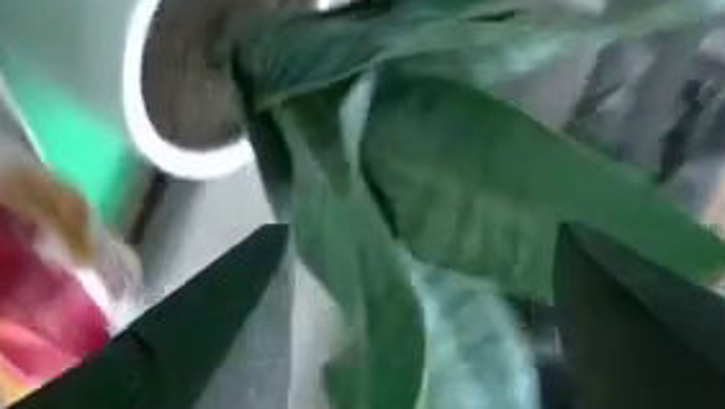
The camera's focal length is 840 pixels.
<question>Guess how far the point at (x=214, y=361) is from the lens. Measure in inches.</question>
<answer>That's 2.8 inches.</answer>
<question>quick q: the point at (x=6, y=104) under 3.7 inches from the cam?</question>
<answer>no</answer>
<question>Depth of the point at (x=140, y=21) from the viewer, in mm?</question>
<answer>That's 239 millimeters.</answer>
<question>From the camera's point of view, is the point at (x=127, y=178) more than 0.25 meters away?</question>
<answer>yes</answer>
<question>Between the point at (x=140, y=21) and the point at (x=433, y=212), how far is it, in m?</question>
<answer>Straight line: 0.101 meters.</answer>
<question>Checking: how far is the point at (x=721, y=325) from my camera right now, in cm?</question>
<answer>About 7.8 centimeters.</answer>
